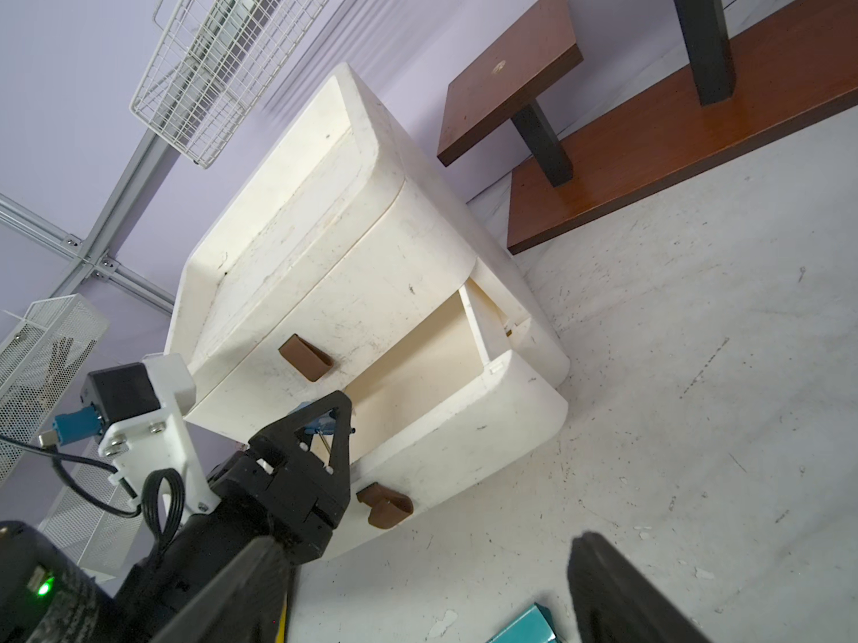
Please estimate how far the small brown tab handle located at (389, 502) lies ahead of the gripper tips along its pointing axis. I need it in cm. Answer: 13.0 centimetres
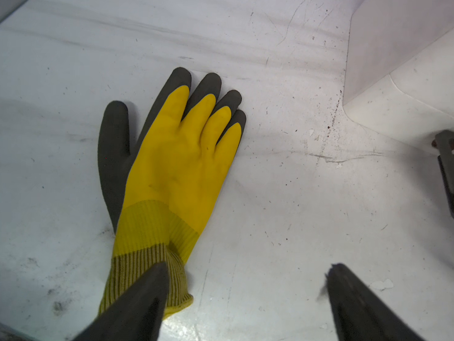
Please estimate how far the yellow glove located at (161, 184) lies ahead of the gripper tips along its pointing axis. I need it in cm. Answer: 9.4 centimetres
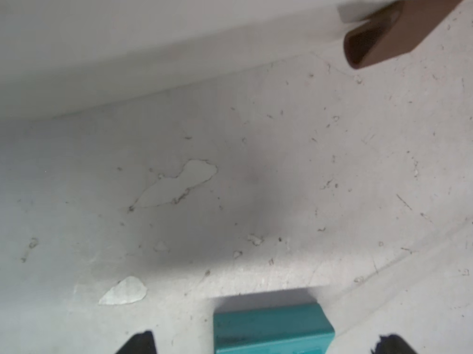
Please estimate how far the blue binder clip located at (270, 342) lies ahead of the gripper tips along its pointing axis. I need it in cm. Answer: 2.3 centimetres
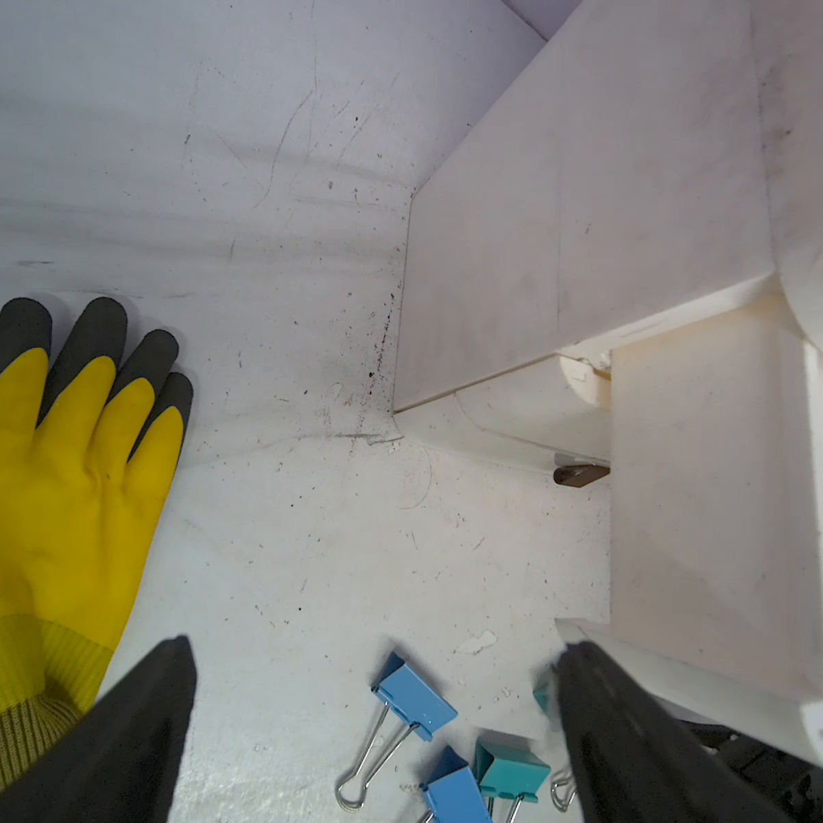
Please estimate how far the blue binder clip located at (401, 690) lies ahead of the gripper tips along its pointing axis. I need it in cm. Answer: 11.9 centimetres
